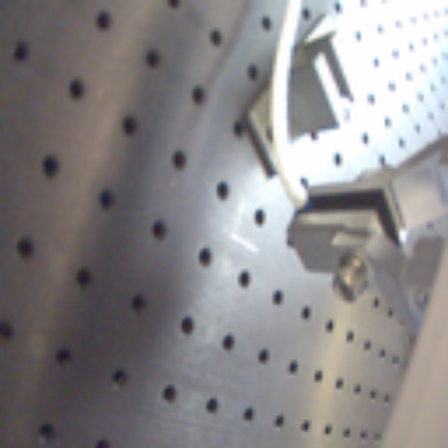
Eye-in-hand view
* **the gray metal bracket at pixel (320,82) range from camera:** 0.168 m.
